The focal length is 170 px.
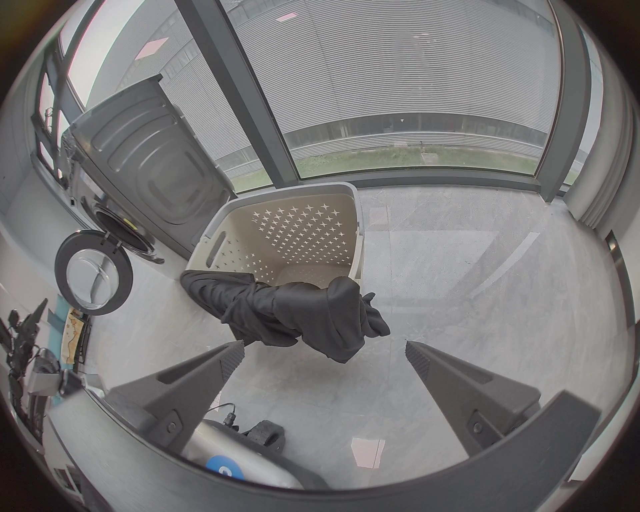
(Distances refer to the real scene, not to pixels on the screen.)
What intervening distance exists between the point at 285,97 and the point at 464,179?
0.915m

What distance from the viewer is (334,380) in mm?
437

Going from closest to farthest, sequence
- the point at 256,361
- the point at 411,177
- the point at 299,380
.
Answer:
1. the point at 299,380
2. the point at 256,361
3. the point at 411,177

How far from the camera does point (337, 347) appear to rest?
278 mm

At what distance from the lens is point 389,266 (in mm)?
590

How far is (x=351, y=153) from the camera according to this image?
769 millimetres

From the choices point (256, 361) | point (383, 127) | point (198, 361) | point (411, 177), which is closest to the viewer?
point (198, 361)

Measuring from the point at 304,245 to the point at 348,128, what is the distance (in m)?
0.577

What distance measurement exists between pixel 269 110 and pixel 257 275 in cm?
72.4

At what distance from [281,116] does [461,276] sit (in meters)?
0.975

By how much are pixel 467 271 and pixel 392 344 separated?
1.185 feet

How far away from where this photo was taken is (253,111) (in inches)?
21.03

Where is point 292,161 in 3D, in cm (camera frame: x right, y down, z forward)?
(-14.7, -50.1, 84.9)

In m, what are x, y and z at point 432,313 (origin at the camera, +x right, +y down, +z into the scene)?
(0.344, 0.178, 0.461)

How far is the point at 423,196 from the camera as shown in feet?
2.356

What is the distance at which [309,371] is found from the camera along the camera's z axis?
1.538ft

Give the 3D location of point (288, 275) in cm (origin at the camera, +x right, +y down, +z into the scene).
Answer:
(-12.5, 7.8, 66.7)

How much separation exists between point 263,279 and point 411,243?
0.565 metres

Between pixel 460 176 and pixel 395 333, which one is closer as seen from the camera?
pixel 395 333

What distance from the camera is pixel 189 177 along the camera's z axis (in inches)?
19.69

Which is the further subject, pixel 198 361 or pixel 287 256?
pixel 287 256

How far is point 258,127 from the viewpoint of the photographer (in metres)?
0.583

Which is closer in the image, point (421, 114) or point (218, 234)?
point (218, 234)
